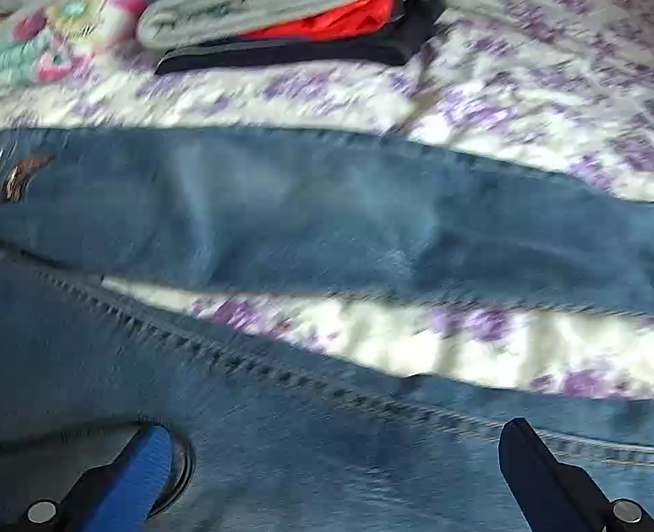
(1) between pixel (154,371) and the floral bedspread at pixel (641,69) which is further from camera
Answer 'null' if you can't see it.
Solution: The floral bedspread at pixel (641,69).
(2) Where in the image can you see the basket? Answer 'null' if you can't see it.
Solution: null
